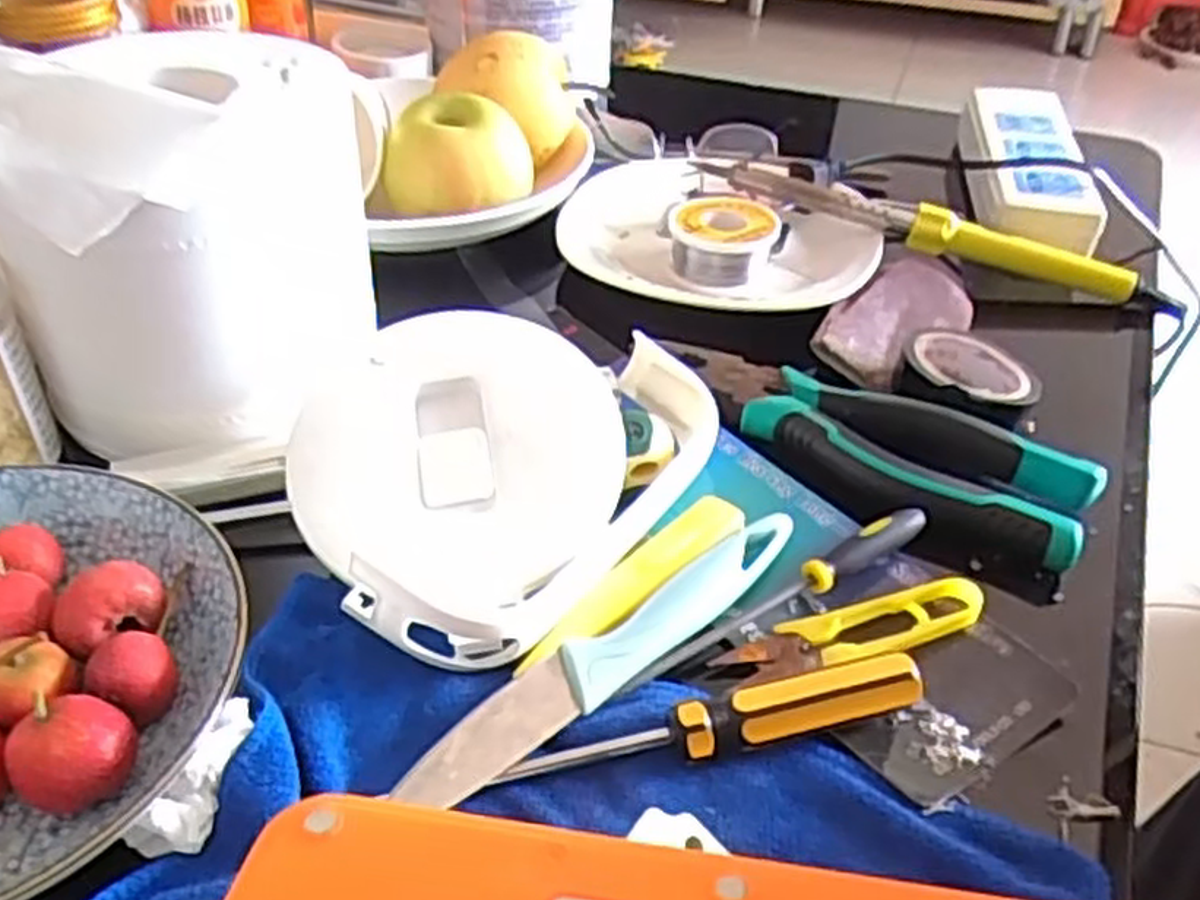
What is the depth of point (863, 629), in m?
0.341
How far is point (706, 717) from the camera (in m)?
0.304
